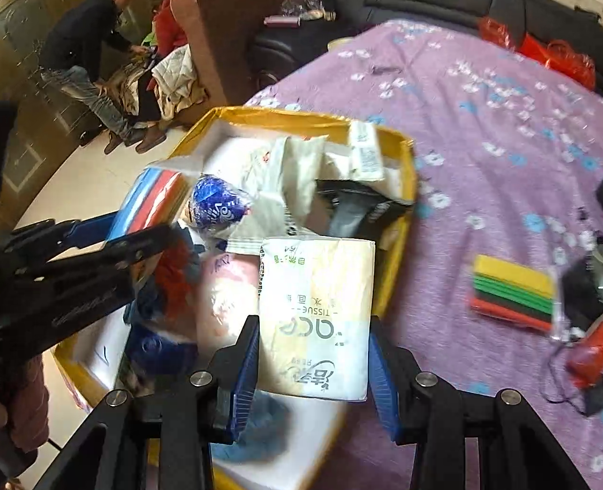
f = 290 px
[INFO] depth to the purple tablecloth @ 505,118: 301 millimeters
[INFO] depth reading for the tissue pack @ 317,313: 109 millimeters
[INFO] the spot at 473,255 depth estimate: 220 millimeters
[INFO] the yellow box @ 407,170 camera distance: 225 millimeters
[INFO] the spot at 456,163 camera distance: 271 millimeters
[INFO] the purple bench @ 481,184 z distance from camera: 253 millimeters
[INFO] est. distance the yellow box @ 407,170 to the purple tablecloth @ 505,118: 235 millimeters
